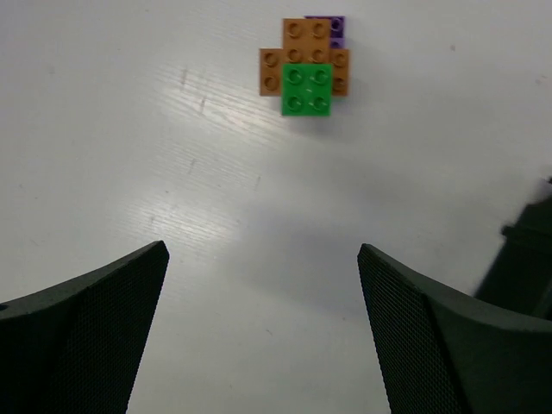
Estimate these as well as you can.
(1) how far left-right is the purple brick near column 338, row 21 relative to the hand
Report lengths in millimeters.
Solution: For the purple brick near column 338, row 21: 52 millimeters right.
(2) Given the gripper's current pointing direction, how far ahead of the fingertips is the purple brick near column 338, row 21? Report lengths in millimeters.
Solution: The purple brick near column 338, row 21: 193 millimeters.
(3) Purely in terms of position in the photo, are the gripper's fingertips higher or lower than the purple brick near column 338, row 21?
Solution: In the photo, the gripper's fingertips appear lower than the purple brick near column 338, row 21.
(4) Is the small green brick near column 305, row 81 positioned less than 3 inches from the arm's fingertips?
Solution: No
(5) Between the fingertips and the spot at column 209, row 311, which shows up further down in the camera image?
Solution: The spot at column 209, row 311 is further down in the camera image.
